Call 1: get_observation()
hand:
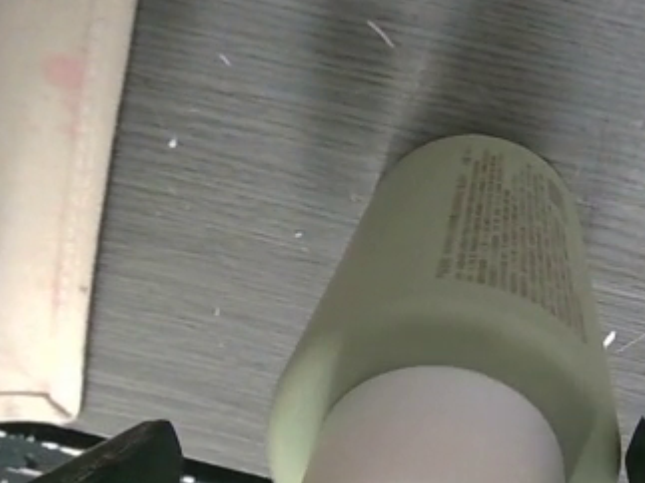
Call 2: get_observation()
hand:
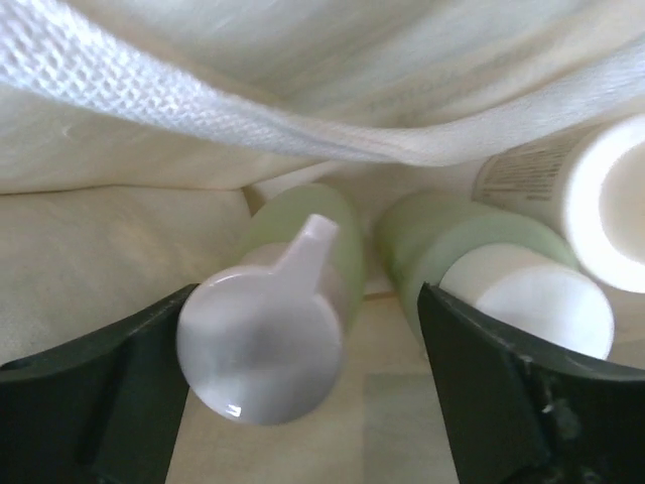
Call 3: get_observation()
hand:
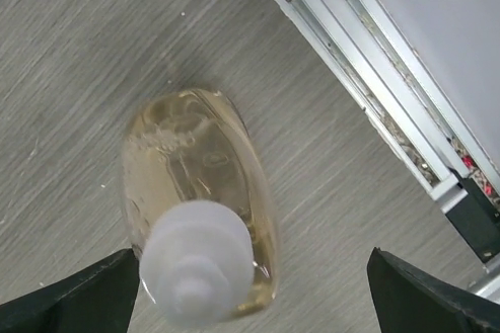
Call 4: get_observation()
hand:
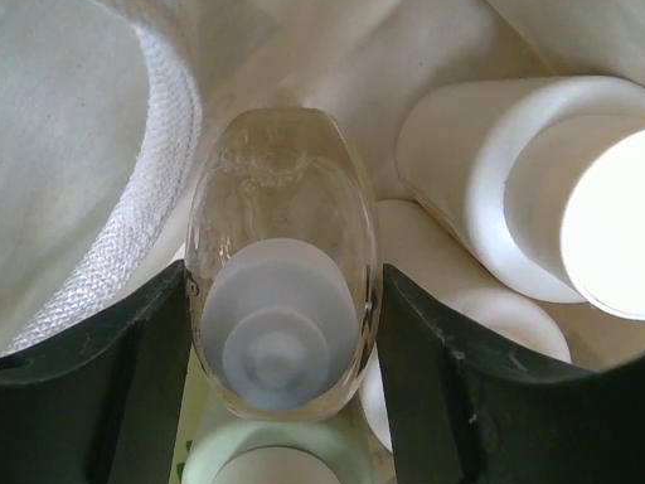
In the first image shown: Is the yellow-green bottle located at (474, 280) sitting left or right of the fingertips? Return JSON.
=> {"answer": "right"}
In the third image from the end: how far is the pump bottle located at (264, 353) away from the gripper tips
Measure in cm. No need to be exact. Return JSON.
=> {"answer_cm": 5}
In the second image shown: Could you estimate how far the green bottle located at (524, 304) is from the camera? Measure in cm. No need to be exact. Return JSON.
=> {"answer_cm": 11}
